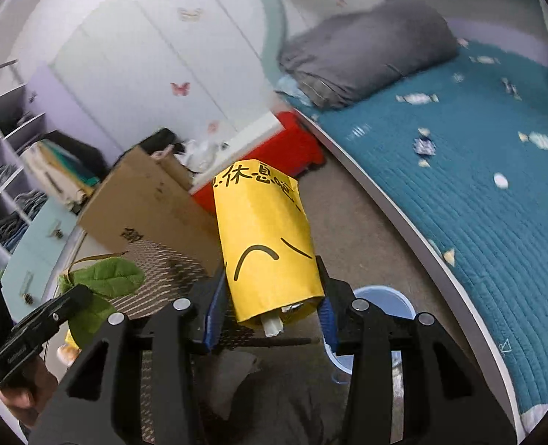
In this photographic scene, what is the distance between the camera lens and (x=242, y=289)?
99 mm

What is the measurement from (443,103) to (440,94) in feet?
0.222

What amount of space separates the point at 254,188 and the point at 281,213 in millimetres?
23

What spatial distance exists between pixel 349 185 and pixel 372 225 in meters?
0.304

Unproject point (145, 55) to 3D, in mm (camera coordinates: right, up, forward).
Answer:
(-808, 1024, 953)

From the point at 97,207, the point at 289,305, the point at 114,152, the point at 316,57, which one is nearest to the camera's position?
the point at 289,305

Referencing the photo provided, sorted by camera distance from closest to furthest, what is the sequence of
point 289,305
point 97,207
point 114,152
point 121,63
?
1. point 289,305
2. point 97,207
3. point 121,63
4. point 114,152

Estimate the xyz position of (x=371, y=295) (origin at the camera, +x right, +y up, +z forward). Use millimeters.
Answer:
(271, -206, 571)

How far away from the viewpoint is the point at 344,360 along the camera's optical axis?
0.533 meters

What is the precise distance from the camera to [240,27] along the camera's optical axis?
98.3 cm

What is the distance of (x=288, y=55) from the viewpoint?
102.8 centimetres

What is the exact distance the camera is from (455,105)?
0.496 metres

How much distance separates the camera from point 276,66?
118.0cm

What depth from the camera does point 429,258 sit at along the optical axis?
1.355 ft

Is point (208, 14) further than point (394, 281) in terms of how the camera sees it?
Yes

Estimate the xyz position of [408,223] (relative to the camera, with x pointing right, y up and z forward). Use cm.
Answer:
(30.7, -0.7, 45.5)

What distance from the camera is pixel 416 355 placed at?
0.057 m

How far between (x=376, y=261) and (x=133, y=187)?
3.519 ft

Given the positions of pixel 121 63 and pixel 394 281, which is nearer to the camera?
pixel 394 281

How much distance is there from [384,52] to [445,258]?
824 millimetres

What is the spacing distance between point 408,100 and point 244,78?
1010 mm

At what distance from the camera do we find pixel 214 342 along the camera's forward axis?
0.250ft

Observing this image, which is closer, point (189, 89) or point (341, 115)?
point (341, 115)
